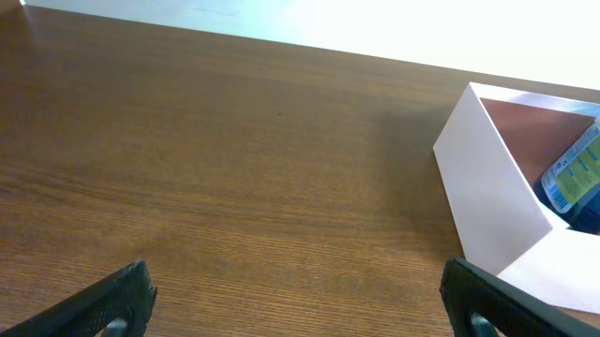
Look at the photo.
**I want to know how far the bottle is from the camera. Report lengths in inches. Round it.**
12

